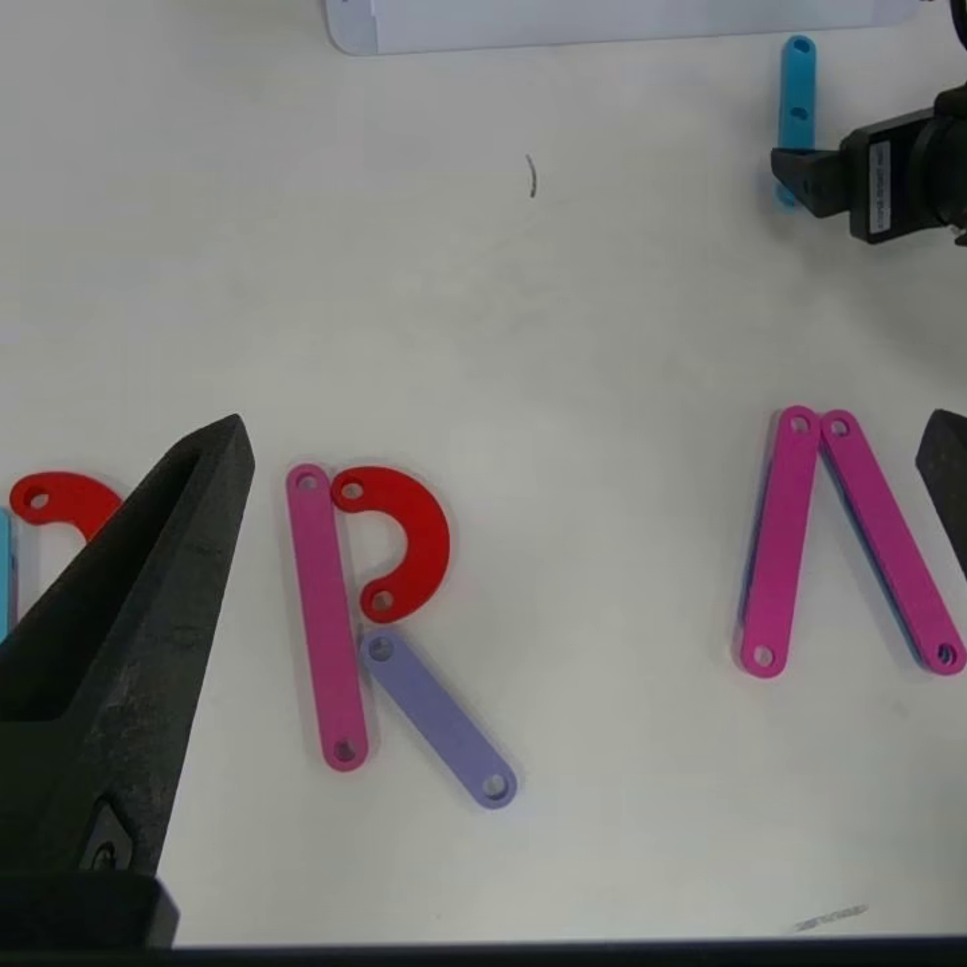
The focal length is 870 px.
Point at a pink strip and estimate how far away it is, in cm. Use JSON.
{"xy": [879, 519], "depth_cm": 40.3}
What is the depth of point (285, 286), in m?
0.42
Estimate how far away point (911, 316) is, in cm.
46.5
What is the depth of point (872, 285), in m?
0.47
